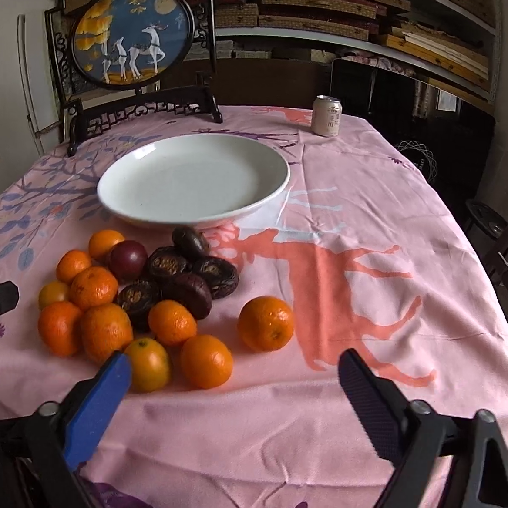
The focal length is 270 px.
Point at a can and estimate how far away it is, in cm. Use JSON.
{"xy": [327, 106], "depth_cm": 46.2}
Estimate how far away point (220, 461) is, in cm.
13.4
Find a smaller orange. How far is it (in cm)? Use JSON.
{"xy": [206, 358], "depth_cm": 16.3}
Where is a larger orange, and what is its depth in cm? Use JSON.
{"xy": [264, 323], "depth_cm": 17.6}
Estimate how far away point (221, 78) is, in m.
1.033
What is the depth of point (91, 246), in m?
0.243
